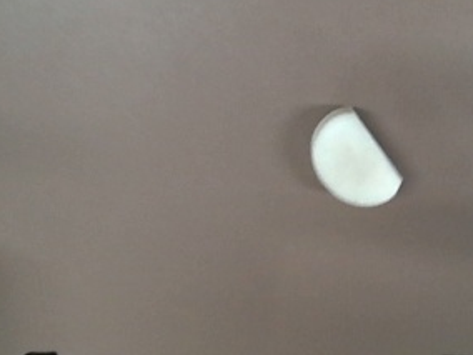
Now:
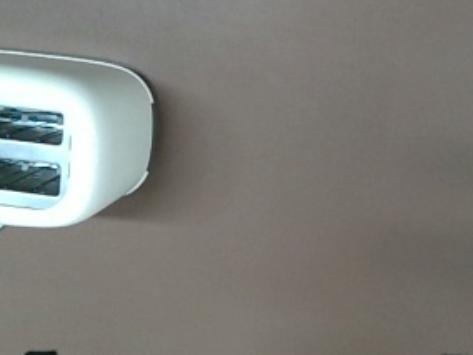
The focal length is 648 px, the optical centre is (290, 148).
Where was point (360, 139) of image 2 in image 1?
[240, 310]
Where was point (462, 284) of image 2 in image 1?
out of view
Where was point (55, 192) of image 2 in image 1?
out of view
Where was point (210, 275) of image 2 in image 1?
out of view
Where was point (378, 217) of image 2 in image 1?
out of view
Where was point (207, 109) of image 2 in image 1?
[21, 263]
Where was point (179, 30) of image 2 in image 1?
out of view
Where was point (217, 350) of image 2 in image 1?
out of view
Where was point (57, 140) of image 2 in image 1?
out of view
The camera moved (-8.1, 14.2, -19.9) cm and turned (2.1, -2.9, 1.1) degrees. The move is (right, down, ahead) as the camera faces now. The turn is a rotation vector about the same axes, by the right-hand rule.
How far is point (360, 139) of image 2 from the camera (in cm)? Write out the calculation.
Match in image 1: (240, 310)
Lens distortion: small
Corrected for the turn = (240, 310) rotated by (-2.1, 2.9, -1.1) degrees = (276, 336)
Shift in y = 336 - 139 = 197 px
Pixels from centre = 336 - 148 = 188 px
Depth = (focal length * move down - pixels from centre * move ahead) / shift = (648 * 14.2 - 188 * (-19.9)) / 197 = (9201.6 - (-3741.2)) / 197 = 12942.8 / 197 = 65.7 cm
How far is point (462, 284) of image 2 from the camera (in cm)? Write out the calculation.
Match in image 1: out of view, so can't triangulate
Depth by eye ≈ 67.3 cm
